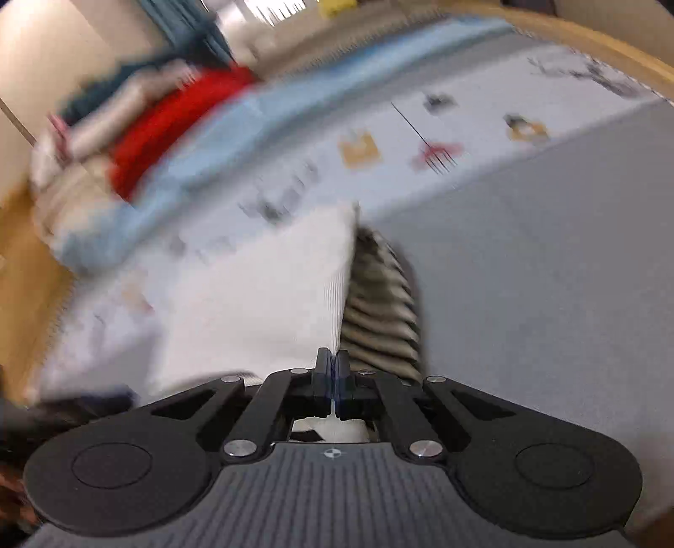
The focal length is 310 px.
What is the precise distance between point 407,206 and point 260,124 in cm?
55.7

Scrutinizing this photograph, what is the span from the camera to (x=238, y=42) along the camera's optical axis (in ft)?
3.388

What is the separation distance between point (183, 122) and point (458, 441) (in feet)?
3.257

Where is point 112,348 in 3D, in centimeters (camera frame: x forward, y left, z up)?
(57.7, 50.3, -14.4)

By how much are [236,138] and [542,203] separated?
2.501 feet

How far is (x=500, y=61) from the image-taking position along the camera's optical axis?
46.9 cm

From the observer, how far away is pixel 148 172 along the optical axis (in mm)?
868

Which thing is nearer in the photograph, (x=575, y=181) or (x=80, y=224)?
(x=575, y=181)

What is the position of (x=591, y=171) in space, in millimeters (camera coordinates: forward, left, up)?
(249, -286, 125)

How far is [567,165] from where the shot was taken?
0.271 m

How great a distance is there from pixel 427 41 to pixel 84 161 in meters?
1.257

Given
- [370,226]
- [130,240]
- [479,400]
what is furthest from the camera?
[130,240]

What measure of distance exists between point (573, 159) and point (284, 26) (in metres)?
1.438

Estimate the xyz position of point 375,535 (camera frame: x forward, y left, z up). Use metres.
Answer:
(0.036, -0.006, -0.037)

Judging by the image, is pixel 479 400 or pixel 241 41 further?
pixel 241 41

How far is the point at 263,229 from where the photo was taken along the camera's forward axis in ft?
1.643

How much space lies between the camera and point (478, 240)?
0.286 metres

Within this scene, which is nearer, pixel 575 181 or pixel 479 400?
pixel 479 400

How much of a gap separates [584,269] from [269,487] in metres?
0.283

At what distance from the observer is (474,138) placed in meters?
0.375

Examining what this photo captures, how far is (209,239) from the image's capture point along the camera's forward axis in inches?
23.33

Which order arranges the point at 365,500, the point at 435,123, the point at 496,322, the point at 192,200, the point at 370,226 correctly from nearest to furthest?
1. the point at 365,500
2. the point at 496,322
3. the point at 370,226
4. the point at 435,123
5. the point at 192,200

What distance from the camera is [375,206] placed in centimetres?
39.2
